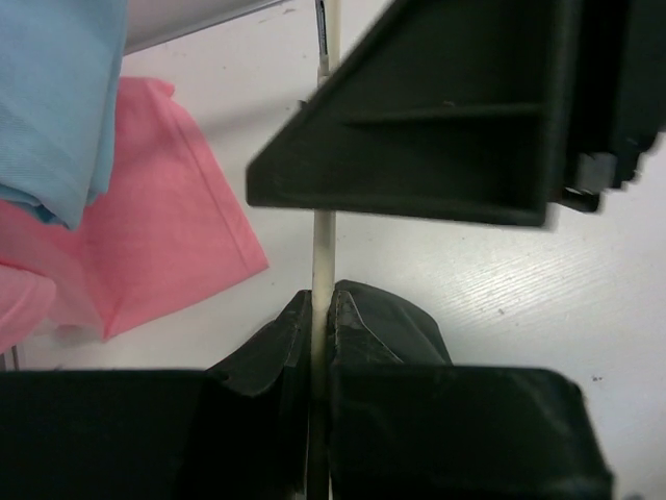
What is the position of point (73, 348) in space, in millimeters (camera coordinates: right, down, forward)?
(-288, 102, 441)

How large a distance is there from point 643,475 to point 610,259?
20.7 centimetres

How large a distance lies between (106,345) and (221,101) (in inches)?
12.67

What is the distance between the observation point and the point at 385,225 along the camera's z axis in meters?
0.457

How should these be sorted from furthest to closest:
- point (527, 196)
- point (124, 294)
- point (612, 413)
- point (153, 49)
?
point (153, 49), point (124, 294), point (612, 413), point (527, 196)

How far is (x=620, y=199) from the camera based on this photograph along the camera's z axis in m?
0.447

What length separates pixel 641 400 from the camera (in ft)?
1.281

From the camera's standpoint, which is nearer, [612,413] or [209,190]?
[612,413]

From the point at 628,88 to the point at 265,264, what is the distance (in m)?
0.393

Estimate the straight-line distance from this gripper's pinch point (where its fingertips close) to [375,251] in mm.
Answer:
305

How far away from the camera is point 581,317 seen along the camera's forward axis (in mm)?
415

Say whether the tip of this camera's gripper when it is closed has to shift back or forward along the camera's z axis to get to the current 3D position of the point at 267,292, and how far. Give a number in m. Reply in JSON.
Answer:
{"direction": "forward", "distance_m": 0.295}

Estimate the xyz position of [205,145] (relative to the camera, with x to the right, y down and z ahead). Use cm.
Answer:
(-16.1, -13.6, 50.0)

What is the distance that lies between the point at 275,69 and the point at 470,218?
1.670ft

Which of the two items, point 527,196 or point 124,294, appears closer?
point 527,196

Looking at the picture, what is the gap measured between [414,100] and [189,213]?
1.395 ft

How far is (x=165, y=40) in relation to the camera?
56.0 cm

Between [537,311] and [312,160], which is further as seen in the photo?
[537,311]

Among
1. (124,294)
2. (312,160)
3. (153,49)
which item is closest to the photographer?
(312,160)

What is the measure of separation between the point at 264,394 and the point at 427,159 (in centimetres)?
6.3

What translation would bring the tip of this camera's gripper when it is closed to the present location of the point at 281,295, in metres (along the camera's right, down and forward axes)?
(-0.053, 0.027, 0.293)

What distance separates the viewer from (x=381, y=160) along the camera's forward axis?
9.9cm

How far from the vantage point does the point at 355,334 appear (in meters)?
0.099

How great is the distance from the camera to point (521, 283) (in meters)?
0.429

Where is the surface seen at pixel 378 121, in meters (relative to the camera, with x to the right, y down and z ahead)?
(0.010, -0.032, 0.098)

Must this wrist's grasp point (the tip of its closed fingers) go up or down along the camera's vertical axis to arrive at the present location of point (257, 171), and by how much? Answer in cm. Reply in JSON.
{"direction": "up", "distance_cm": 3.9}

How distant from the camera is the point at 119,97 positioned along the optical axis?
0.504 m
